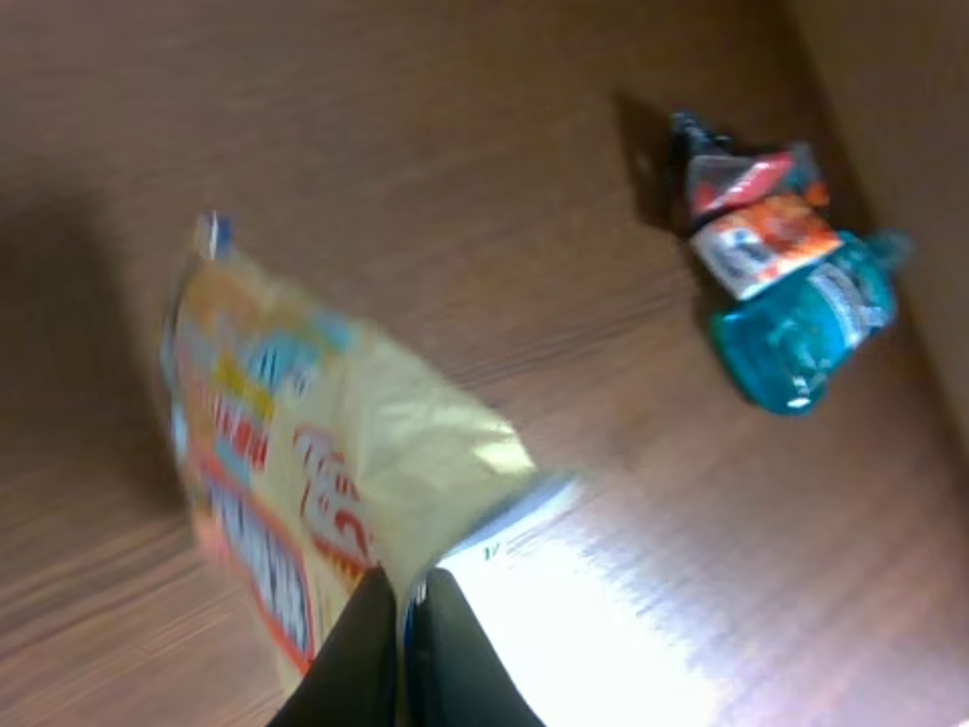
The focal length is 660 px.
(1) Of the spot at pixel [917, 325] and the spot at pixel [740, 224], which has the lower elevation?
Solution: The spot at pixel [917, 325]
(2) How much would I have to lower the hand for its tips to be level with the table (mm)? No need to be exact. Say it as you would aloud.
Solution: Two hundred thirty-two millimetres
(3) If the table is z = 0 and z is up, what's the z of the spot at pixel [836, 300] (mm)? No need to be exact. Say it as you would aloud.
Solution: Thirty-five millimetres
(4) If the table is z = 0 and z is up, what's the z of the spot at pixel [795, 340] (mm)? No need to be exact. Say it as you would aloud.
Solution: Thirty-one millimetres
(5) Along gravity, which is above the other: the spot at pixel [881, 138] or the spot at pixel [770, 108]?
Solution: The spot at pixel [881, 138]
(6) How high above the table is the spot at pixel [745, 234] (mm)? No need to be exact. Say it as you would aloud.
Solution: Twenty-four millimetres
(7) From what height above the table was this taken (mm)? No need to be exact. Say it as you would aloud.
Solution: Three hundred twenty-four millimetres
